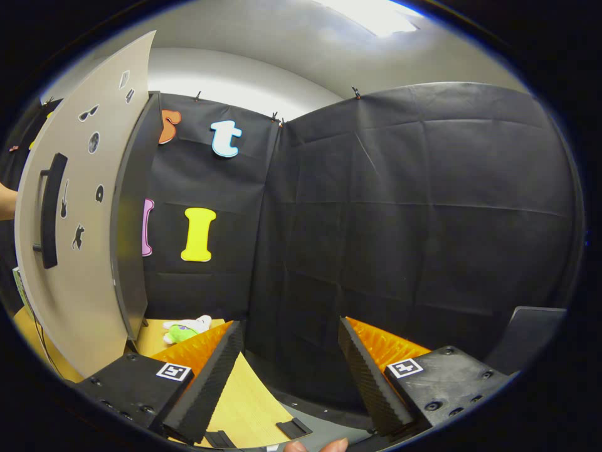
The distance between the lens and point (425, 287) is 50.9 cm.
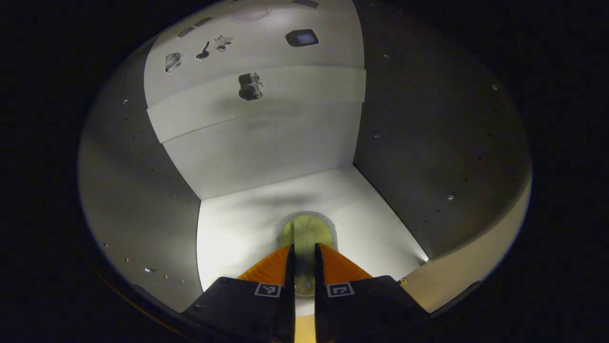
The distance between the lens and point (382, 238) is 18.7 cm.
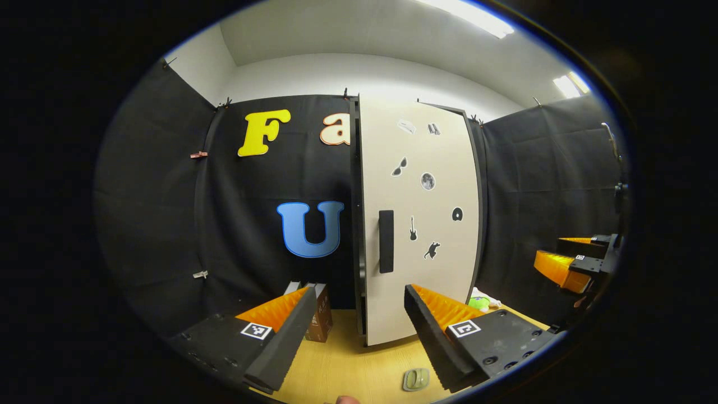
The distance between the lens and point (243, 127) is 71.0 cm.
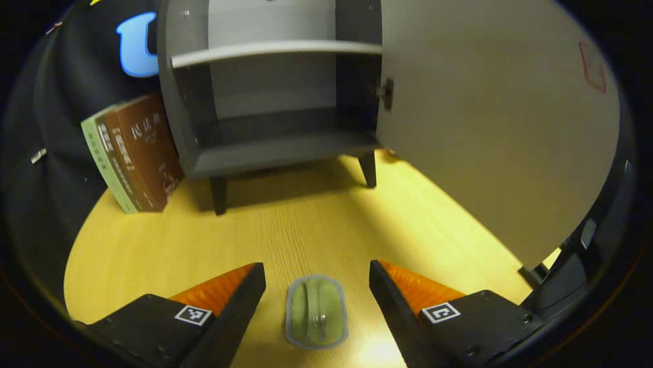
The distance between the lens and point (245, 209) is 38.3 cm.
